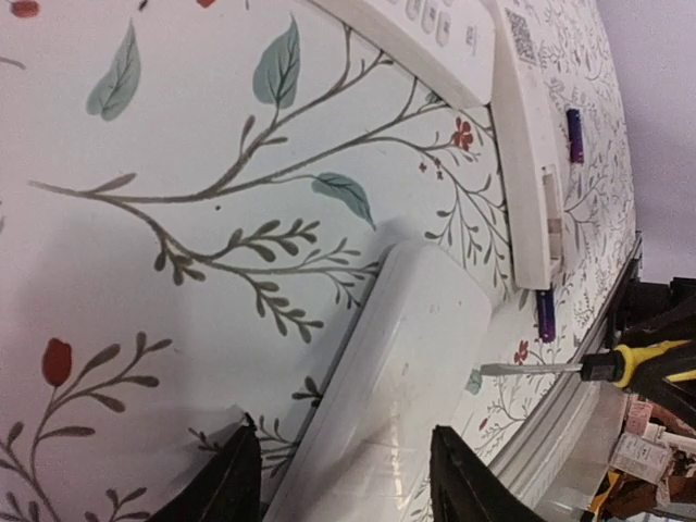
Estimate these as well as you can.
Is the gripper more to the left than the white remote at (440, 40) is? Yes.
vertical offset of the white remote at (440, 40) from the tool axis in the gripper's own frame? Up by 0.107 meters.
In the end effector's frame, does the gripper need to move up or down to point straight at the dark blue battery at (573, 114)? Up.
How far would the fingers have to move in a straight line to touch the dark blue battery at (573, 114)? About 0.280 meters.
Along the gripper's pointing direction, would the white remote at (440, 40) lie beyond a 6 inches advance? No.
